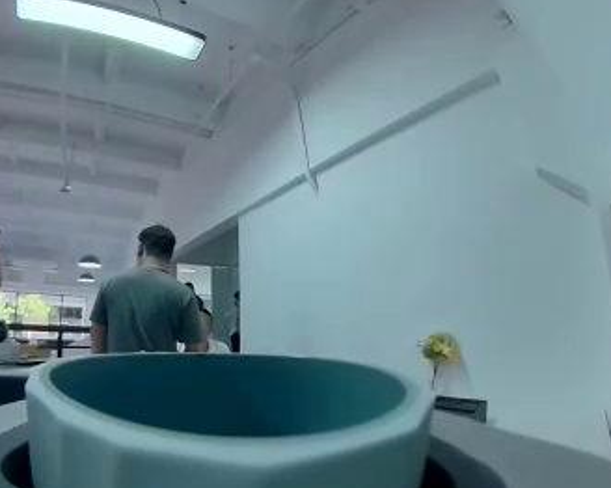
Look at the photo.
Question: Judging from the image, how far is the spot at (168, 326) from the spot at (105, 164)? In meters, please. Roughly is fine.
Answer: 4.33

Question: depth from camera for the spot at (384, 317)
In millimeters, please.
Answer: 1505

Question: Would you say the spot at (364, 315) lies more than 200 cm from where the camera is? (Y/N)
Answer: N.

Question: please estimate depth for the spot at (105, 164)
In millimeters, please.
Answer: 3886

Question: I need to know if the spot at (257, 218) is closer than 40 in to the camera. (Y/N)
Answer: N.

